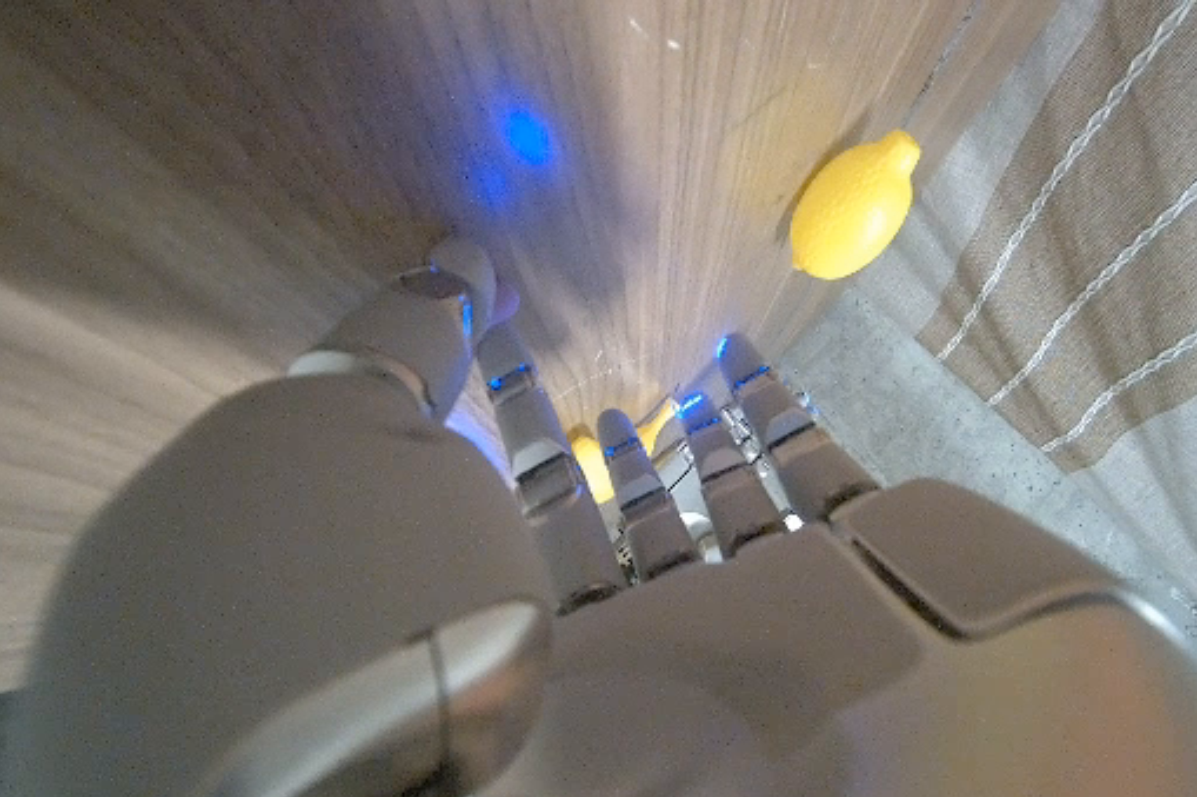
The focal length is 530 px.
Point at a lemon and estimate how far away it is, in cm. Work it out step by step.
Location: (854, 201)
Edge pixels: (816, 174), (895, 233)
Size in the image = sqrt((895 - 816)^2 + (233 - 174)^2) = 99 px
Physical size ≈ 5.2 cm
Depth = focal length * physical size / size in the image = 530 * 5.2 / 99 = 27.8 cm
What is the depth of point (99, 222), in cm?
7.3
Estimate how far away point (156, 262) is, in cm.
8.1
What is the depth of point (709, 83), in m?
0.16
